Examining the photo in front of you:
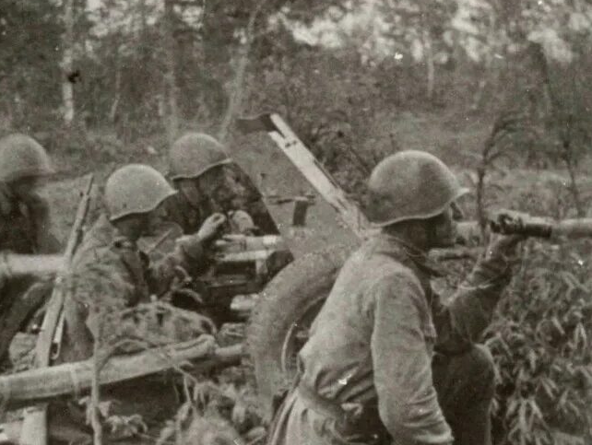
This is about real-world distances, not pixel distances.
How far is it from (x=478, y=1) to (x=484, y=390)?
37.3ft

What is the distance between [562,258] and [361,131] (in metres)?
5.99

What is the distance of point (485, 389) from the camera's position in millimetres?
4175

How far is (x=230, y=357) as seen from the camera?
4.89m

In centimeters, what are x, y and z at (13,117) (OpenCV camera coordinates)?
(-247, -92, 926)

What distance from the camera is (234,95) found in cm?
977

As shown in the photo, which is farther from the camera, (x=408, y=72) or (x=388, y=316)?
(x=408, y=72)

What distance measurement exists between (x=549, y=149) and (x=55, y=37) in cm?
532

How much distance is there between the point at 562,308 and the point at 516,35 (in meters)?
10.3

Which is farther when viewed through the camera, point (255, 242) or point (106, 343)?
point (255, 242)

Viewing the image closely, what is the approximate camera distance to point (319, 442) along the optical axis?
11.9 feet

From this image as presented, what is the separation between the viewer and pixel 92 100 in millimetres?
9881

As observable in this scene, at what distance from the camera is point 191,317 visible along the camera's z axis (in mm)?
4683

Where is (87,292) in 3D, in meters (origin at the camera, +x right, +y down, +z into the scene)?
(-0.86, 0.29, 4.38)

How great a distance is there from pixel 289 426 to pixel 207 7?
623cm

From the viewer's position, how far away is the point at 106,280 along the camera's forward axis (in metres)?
4.41

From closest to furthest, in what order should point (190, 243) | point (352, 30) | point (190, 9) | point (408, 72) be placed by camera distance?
point (190, 243) → point (190, 9) → point (352, 30) → point (408, 72)

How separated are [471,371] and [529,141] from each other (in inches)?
302

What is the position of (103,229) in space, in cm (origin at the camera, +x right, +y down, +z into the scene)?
(-92, 4, 510)

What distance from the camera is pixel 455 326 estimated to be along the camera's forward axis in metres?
4.02

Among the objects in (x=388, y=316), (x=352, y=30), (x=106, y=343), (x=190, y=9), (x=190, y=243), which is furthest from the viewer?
(x=352, y=30)

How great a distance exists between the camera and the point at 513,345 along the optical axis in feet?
15.5
